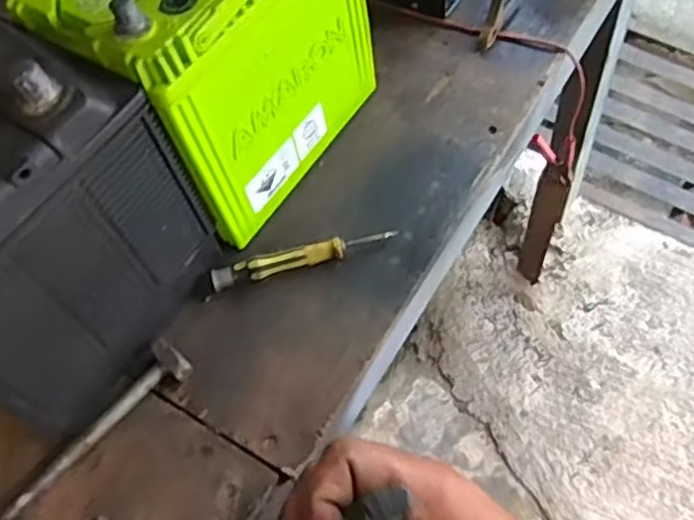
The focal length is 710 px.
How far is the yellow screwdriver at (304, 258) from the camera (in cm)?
53.0
